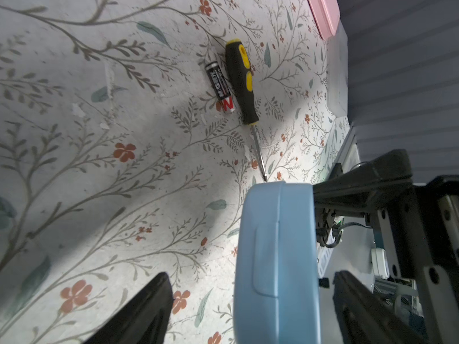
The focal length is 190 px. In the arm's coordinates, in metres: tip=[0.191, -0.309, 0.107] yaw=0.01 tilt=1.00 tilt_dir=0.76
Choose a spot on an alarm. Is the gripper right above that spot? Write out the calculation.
Alarm: at (274, 253)
Where the gripper would land: (250, 281)
Error right in the image: about -0.009 m (as if seen from straight overhead; perspective puts the point's pixel right of the landing spot)
Error up in the image: about 0.017 m
Image right, in the arm's axes = (cos(yaw), sin(yaw)) = (cos(0.01), sin(0.01)) = (1.000, 0.010)
Image up, in the arm's axes = (-sin(yaw), cos(yaw)) = (-0.010, 1.000)
Move = error right * image right + error up * image up = -0.009 * (1.000, 0.010) + 0.017 * (-0.010, 1.000) = (-0.009, 0.017) m
Goal = tip + move = (0.191, -0.309) + (-0.009, 0.017) = (0.182, -0.292) m
Distance to move = sqrt((-0.009)^2 + 0.017^2) = 0.019 m
Lined up (within 0.02 m)? 0.019 < 0.02, so yes
